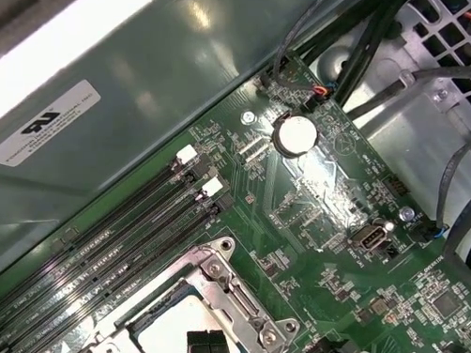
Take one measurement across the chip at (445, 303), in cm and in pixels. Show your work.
Physical size: about 1.2 cm
Opposite edges: (438, 310), (456, 296)
Size in the image = sqrt((456 - 438)^2 + (310 - 296)^2) = 23 px
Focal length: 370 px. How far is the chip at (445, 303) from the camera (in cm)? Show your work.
Depth = focal length * physical size / size in the image = 370 * 1.2 / 23 = 19.3 cm
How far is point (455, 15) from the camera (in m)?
0.182
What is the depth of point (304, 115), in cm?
20.1
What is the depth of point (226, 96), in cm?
20.6
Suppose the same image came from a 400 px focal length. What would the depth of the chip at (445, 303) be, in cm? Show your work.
Depth = focal length * physical size / size in the image = 400 * 1.2 / 23 = 20.9 cm
